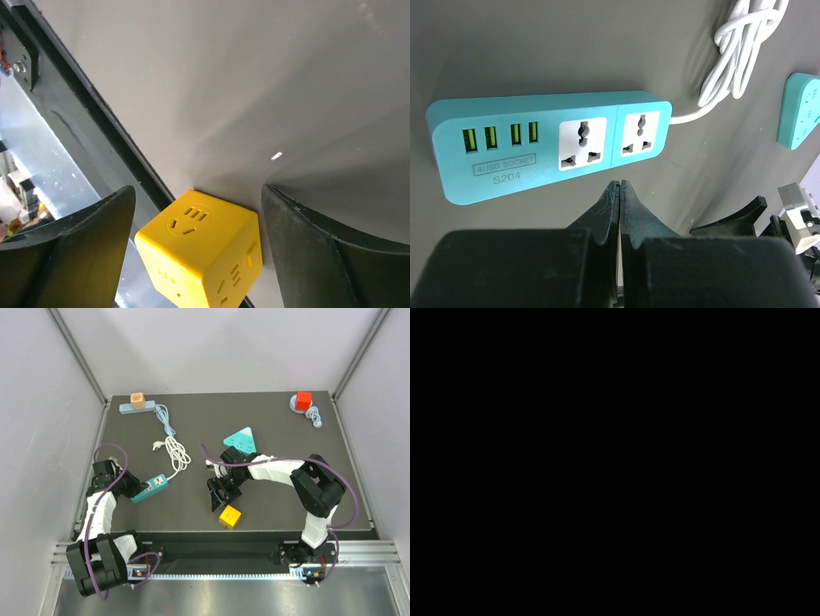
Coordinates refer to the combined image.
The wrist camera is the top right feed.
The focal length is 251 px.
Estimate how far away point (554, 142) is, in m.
0.152
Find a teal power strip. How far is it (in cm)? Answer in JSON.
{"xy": [548, 144], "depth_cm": 15.0}
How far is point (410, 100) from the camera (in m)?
0.127
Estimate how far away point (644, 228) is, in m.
0.080
